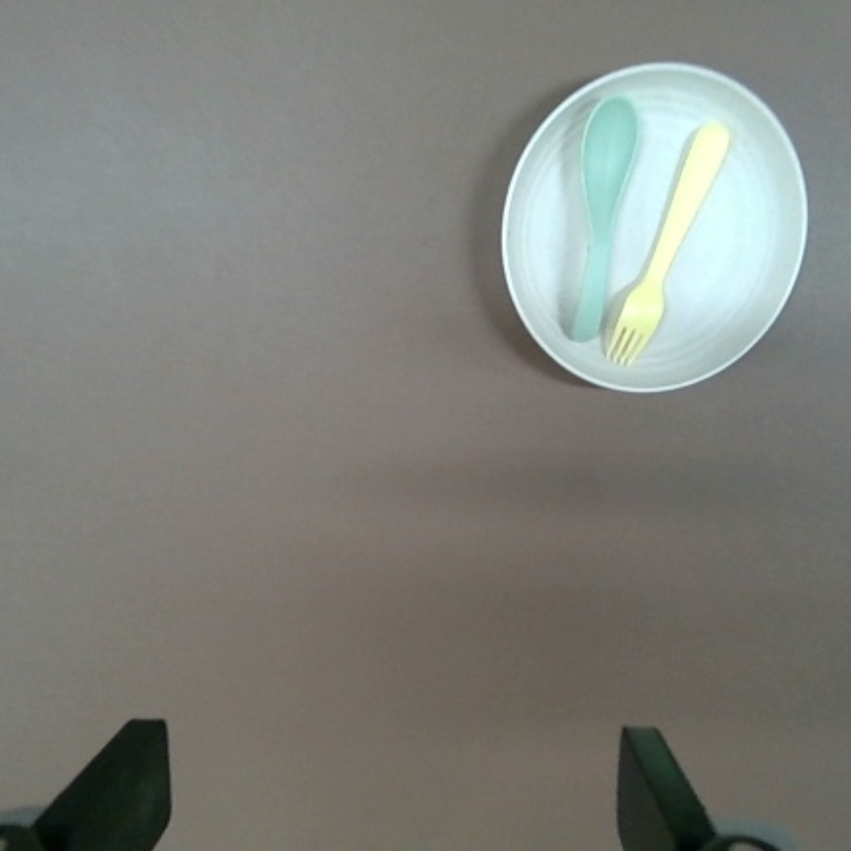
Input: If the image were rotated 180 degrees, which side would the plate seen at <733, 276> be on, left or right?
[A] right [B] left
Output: [B]
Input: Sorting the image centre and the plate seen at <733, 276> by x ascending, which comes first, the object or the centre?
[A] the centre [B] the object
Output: [A]
